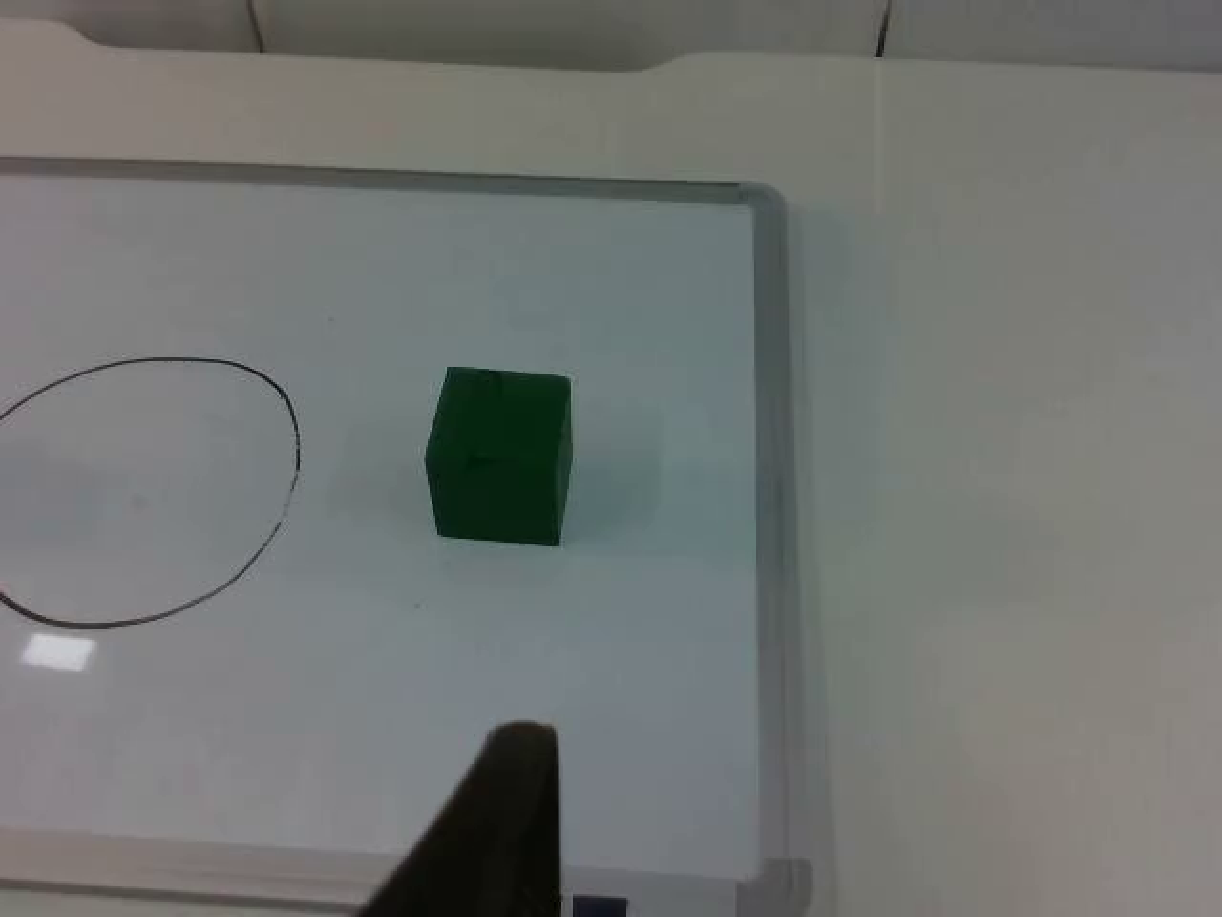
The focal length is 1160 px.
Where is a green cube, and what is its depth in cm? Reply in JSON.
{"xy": [499, 459], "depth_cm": 42.9}
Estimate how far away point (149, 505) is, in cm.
48.3
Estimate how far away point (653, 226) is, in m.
0.600
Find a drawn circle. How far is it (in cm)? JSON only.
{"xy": [149, 469], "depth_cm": 49.6}
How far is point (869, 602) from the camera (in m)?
0.453
